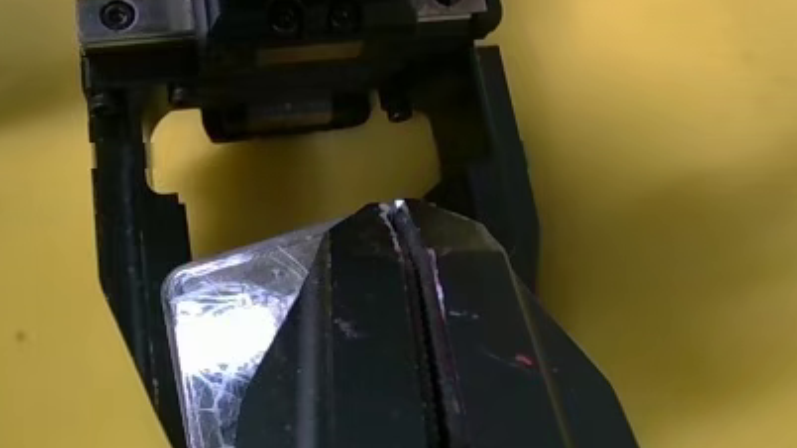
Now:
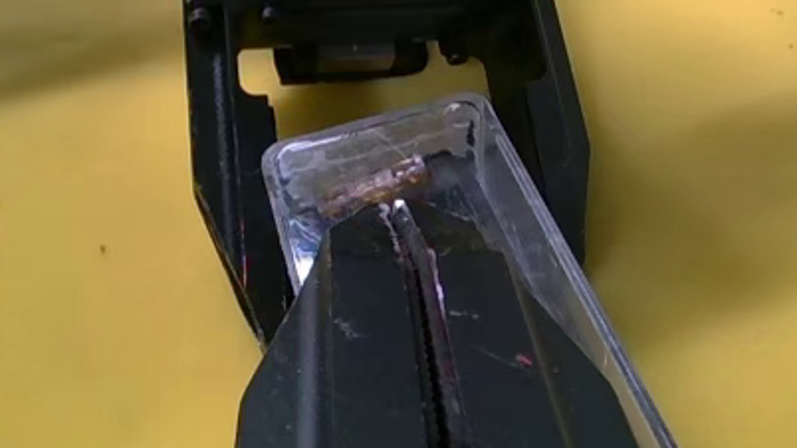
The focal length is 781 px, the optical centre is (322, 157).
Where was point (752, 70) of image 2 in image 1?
[729, 121]
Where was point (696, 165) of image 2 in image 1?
[668, 234]
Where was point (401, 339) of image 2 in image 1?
on the gripper
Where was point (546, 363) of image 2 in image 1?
on the gripper
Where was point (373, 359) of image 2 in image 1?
on the gripper
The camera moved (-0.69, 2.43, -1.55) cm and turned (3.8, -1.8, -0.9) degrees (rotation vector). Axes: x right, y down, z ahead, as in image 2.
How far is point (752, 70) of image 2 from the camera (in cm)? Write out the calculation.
Same point in image 1: (729, 121)
Lens distortion: small
Corrected for the turn = (729, 121) rotated by (-3.8, 1.8, 0.9) degrees = (761, 179)
Parallax in y = 179 - 70 = 109 px
Pixels from centre = 179 - 157 = 22 px
Depth = (focal length × move down - pixels from centre × move ahead) / parallax = (781 × 2.43 - 22 × (-1.55)) / 109 = (1897.83 - (-34.1)) / 109 = 1931.93 / 109 = 17.7 cm
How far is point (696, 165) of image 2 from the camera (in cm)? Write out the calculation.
Same point in image 1: (668, 234)
Lens distortion: small
Corrected for the turn = (668, 234) rotated by (-3.8, 1.8, 0.9) degrees = (699, 294)
Parallax in y = 294 - 165 = 129 px
Pixels from centre = 294 - 157 = 137 px
Depth = (focal length × move down - pixels from centre × move ahead) / parallax = (781 × 2.43 - 137 × (-1.55)) / 129 = (1897.83 - (-212.35)) / 129 = 2110.18 / 129 = 16.4 cm
